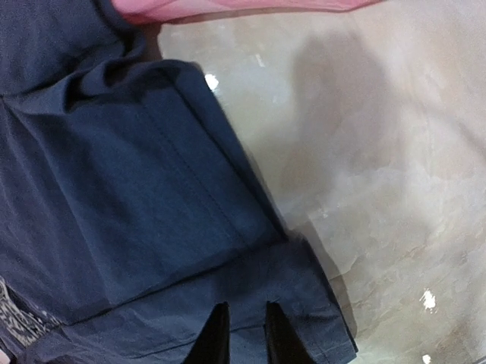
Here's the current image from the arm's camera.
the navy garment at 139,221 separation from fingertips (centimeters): 6.9
